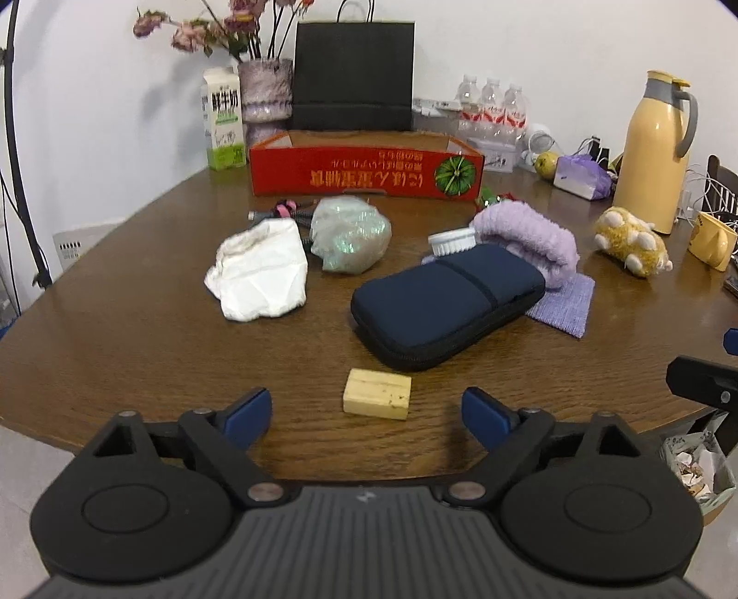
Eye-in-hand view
1. If both sat the same distance from one lamp, which of the navy pouch or the yellow block at (377, 393) would cast the larger shadow?
the navy pouch
2. Suppose a gap were cut just big enough for the navy pouch to drop through. Could the yellow block at (377, 393) be dropped through it?
yes
